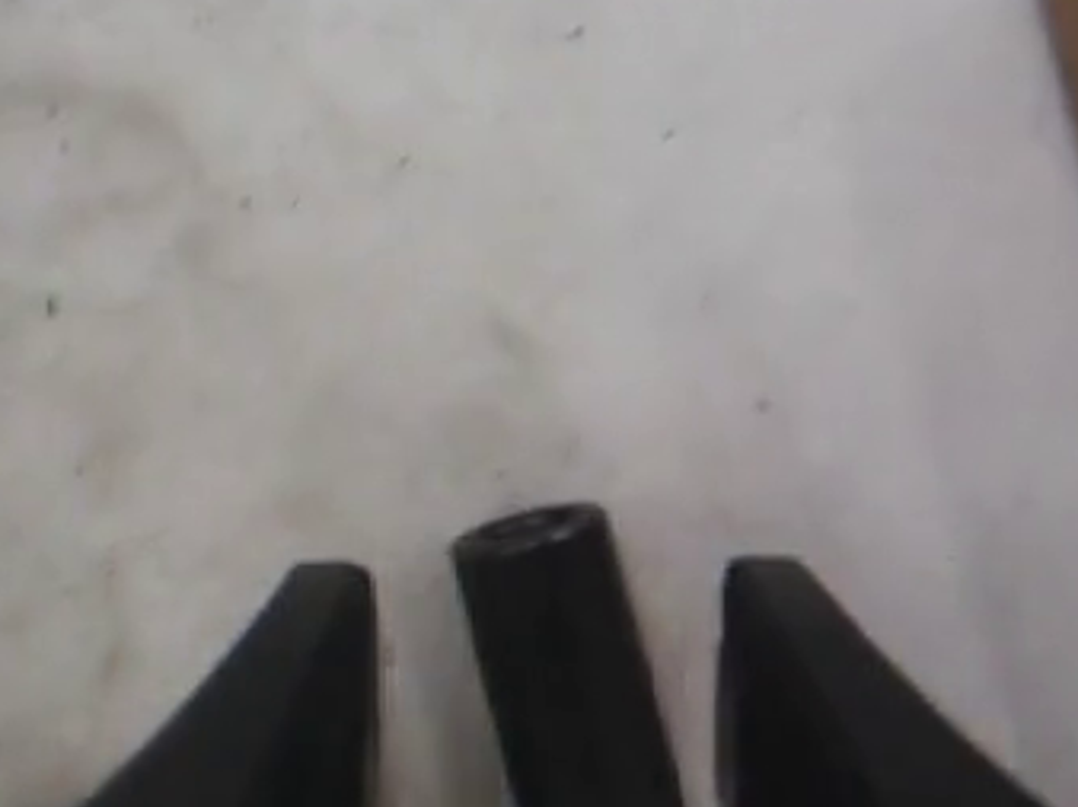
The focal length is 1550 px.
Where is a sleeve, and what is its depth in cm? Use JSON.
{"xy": [566, 684], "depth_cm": 15.5}
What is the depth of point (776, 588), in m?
0.109
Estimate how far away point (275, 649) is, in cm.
9.9
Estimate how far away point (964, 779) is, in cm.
8.5
